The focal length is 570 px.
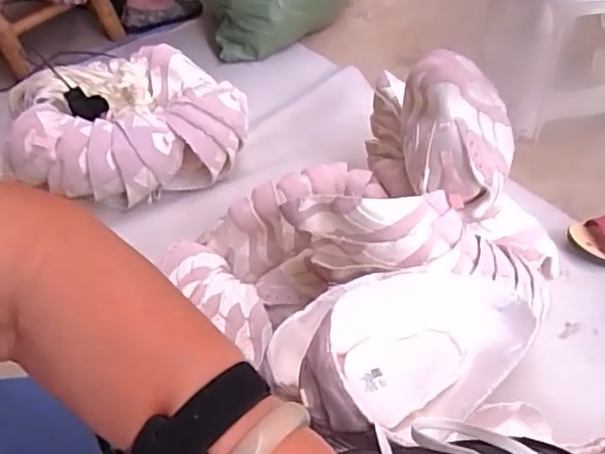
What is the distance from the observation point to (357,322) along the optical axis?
21.72 inches

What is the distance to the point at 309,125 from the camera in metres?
1.18

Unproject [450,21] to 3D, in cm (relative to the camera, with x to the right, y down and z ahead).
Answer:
(38.7, -53.5, 142.2)

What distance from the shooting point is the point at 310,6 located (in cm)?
134.8

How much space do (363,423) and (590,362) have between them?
1.624ft

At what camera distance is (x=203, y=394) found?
0.875 ft

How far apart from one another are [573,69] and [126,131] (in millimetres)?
1006

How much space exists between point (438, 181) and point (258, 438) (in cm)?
53.8

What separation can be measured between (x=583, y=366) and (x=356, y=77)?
73.5cm

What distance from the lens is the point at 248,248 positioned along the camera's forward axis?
0.84m

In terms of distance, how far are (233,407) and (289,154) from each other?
2.974 feet

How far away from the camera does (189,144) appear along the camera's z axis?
1035mm

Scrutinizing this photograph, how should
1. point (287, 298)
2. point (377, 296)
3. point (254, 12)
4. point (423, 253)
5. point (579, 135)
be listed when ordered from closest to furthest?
point (377, 296)
point (423, 253)
point (287, 298)
point (579, 135)
point (254, 12)

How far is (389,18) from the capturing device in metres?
1.48

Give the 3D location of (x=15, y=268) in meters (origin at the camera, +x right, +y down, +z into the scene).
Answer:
(-0.121, 0.016, 0.262)

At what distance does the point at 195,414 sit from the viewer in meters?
0.26

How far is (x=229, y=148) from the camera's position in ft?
3.45

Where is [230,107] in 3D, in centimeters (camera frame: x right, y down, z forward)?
(-12.8, -22.1, 105.3)

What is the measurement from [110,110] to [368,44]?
71.7 cm

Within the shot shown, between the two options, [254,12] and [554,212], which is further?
[254,12]

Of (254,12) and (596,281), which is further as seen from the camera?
(254,12)

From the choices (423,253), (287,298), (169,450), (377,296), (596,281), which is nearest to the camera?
(169,450)

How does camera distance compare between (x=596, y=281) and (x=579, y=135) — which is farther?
(x=579, y=135)
